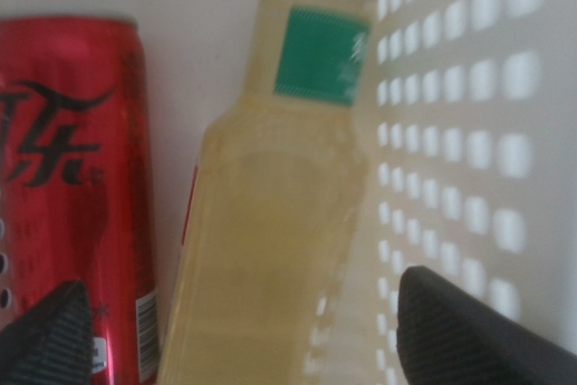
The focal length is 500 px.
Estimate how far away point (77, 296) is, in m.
0.111
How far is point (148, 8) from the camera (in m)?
0.224
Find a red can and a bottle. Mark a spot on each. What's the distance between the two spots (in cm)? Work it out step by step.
Red can: pixel (65, 60), depth ≈ 17.8 cm
Bottle: pixel (297, 174), depth ≈ 20.8 cm
Gap in the image plane ≈ 9.4 cm
Depth gap = 20.8 - 17.8 = 3.0 cm
Distance = sqrt(gap in the image plane^2 + depth gap^2) = sqrt(9.4^2 + 3.0^2) = 9.9 cm
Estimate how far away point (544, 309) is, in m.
0.104
